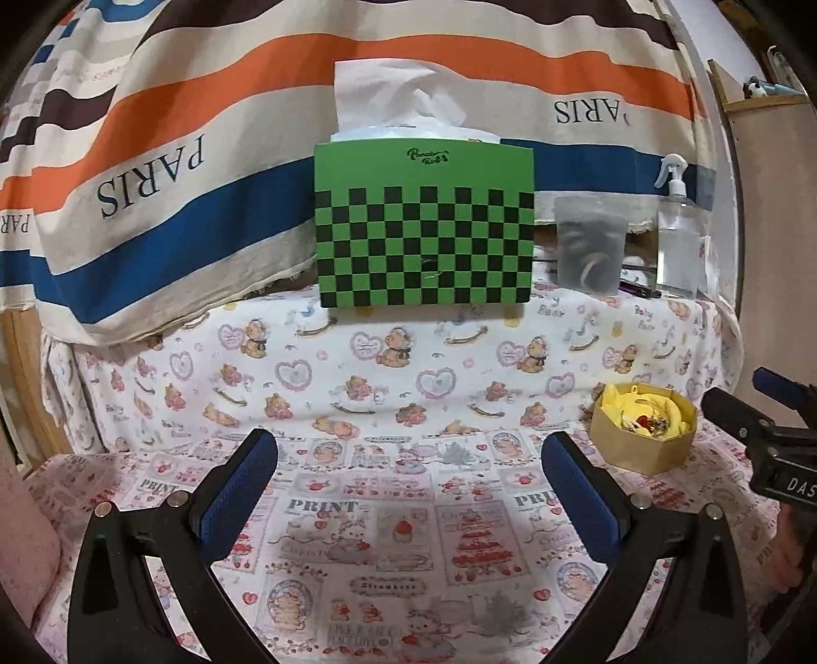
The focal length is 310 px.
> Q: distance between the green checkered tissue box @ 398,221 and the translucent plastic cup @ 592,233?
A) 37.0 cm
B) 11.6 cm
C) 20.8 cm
C) 20.8 cm
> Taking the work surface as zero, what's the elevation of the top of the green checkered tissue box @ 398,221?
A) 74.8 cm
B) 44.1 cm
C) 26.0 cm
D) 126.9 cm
C) 26.0 cm
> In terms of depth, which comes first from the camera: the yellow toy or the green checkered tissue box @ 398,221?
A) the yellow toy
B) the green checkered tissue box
B) the green checkered tissue box
